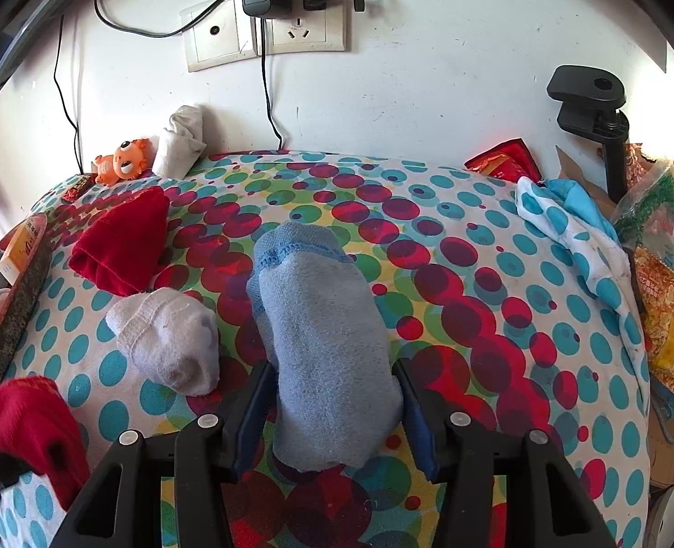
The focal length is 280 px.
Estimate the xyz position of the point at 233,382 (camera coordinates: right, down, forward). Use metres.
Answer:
(-0.050, 0.052, 0.121)

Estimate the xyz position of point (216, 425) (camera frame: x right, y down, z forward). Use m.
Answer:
(-0.036, 0.044, 0.069)

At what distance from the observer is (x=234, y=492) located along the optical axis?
3.34 inches

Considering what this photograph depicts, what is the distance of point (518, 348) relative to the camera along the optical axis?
0.129 meters

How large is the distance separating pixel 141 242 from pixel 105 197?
22.9 cm

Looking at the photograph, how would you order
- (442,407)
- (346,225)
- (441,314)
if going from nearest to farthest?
1. (442,407)
2. (441,314)
3. (346,225)

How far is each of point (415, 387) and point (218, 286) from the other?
12.9 cm

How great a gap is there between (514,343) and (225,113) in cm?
34.0

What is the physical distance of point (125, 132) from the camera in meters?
0.272

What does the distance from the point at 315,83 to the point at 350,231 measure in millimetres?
169

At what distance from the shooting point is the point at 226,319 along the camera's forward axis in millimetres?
146

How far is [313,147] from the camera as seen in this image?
28.8 cm

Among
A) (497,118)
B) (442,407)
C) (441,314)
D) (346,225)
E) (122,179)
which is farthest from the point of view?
(122,179)

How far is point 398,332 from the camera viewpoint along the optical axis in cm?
14.0

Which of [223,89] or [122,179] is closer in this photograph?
[223,89]

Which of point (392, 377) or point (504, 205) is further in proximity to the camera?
point (504, 205)

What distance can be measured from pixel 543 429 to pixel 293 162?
11.77 inches

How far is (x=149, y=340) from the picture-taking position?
0.099m

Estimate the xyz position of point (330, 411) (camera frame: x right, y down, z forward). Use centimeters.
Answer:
(-0.2, 4.3, 8.1)

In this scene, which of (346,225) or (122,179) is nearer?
(346,225)

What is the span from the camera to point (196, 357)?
0.098 meters

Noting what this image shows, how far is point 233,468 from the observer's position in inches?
2.24

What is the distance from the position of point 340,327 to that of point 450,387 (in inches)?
2.67
